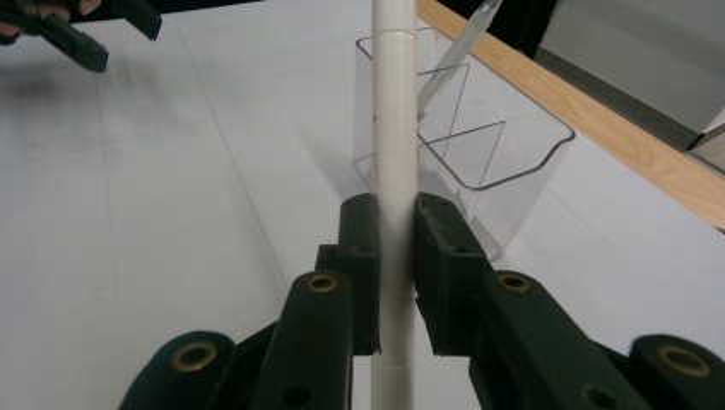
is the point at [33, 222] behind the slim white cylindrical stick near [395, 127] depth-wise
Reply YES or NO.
YES
